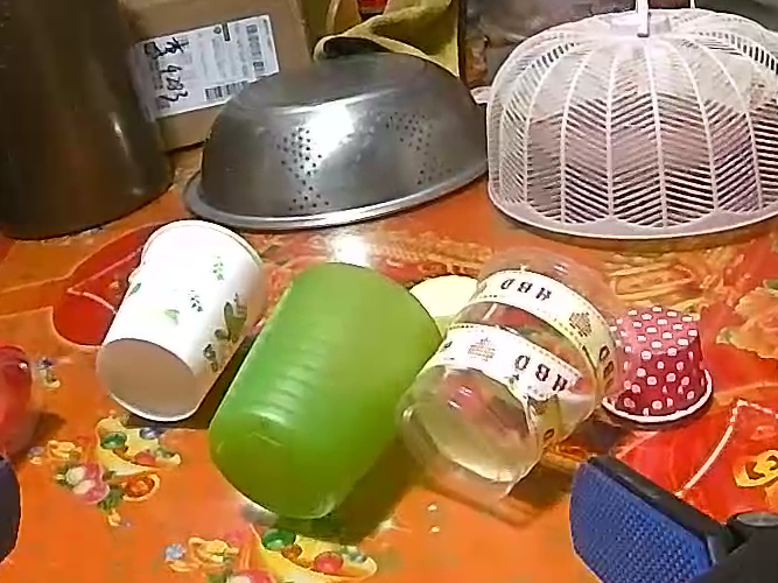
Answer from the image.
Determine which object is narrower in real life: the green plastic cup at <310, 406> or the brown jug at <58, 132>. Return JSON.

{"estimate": "green plastic cup"}

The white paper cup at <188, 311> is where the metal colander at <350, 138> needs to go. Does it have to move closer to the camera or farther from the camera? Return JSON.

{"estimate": "closer"}

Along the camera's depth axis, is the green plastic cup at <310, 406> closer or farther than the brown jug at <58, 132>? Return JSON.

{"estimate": "closer"}

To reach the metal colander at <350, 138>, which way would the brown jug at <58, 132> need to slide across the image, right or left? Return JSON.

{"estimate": "right"}

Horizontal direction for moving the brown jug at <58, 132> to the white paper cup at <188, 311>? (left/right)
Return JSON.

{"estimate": "right"}

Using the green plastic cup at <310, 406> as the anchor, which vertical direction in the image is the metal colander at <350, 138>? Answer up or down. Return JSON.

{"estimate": "up"}

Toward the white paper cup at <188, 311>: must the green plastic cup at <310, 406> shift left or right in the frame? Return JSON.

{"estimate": "left"}

